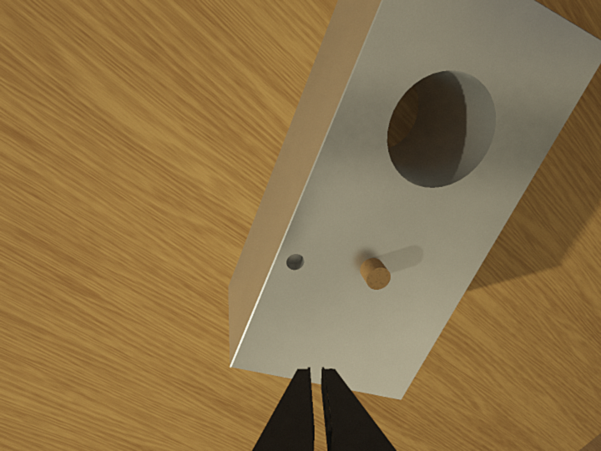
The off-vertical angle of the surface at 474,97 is 0 degrees.
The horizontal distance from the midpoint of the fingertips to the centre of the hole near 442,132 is 3.8 inches.
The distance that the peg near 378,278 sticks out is 0.4 inches.
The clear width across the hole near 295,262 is 0.3 inches.
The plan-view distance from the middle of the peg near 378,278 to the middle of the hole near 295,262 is 1.5 inches.
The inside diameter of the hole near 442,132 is 1.9 inches.
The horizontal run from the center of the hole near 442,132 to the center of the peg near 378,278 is 2.7 inches.
